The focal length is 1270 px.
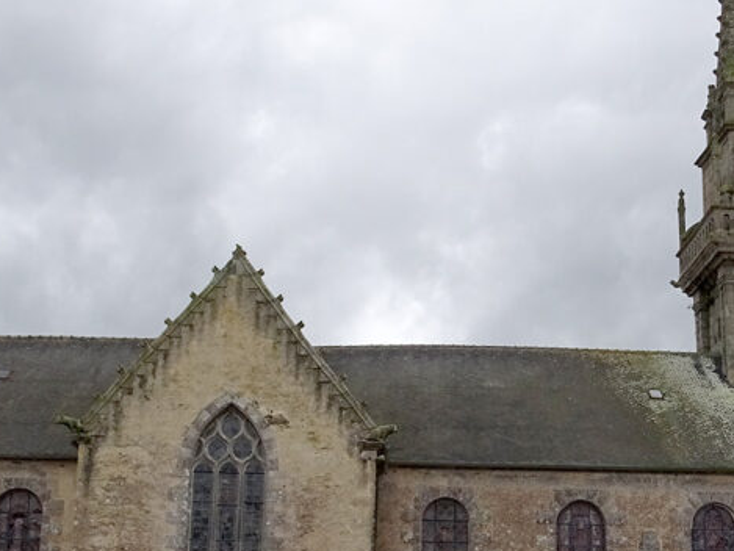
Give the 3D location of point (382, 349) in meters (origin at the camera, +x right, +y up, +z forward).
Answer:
(0.45, -2.14, 36.42)

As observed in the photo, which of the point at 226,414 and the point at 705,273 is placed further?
the point at 705,273

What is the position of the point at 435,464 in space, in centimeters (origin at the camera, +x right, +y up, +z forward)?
(168, -463, 3111)

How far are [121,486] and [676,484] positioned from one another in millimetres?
13556

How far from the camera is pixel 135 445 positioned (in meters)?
28.7

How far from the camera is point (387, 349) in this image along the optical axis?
36420 mm

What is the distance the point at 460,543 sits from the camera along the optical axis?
3087 cm

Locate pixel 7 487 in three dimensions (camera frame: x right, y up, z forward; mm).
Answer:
(-8832, -5213, 31066)

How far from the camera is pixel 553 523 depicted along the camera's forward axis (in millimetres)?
31069

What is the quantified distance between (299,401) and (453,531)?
5301 mm

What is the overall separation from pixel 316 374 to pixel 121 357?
354 inches

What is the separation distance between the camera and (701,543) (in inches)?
1236

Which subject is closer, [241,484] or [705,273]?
[241,484]

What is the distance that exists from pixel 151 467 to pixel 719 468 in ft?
45.8

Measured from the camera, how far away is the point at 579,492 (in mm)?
31294

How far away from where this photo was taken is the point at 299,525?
28.5 m

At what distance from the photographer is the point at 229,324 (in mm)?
29139

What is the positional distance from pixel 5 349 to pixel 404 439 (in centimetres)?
1227

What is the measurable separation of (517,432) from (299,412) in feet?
21.5

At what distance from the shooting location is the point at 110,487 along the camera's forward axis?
28.4m

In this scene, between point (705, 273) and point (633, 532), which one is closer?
point (633, 532)
